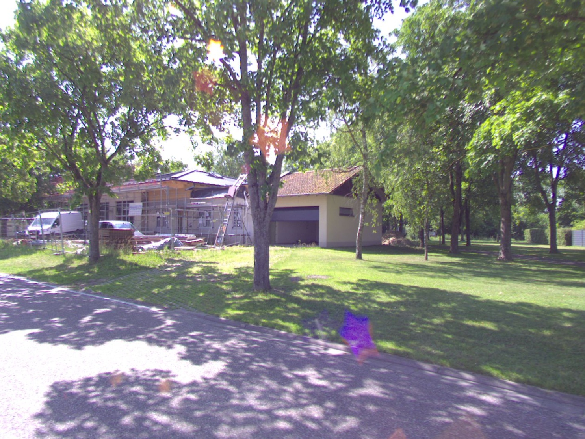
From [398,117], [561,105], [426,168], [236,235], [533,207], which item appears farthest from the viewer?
[533,207]

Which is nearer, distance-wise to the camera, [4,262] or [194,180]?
[4,262]

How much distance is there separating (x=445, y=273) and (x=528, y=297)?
3.91 metres

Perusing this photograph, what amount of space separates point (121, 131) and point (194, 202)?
46.8 feet

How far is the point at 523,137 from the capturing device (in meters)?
10.4

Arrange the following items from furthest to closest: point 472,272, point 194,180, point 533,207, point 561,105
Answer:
point 533,207 → point 194,180 → point 472,272 → point 561,105

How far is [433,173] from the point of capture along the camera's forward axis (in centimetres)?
1764

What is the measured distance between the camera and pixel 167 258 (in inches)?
602

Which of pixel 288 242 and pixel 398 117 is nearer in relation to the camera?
pixel 398 117

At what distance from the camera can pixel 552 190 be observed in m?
27.7

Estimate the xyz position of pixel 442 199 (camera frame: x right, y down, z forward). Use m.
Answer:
(7.17, -0.91, 19.44)

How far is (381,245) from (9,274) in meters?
21.6

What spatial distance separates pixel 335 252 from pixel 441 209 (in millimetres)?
5188

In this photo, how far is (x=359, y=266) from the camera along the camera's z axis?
13.5 metres

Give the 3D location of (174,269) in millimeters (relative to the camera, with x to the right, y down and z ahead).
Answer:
(-3955, 1624, 12890)

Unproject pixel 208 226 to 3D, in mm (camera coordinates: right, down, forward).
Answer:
(-6534, 533, 30255)

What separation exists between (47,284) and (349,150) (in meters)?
13.5

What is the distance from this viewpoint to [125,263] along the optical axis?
13.3 m

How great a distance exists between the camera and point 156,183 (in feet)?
95.6

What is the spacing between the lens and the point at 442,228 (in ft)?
149

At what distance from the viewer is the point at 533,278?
37.9 feet

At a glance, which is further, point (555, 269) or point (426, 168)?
point (426, 168)

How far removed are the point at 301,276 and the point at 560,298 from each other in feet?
19.0
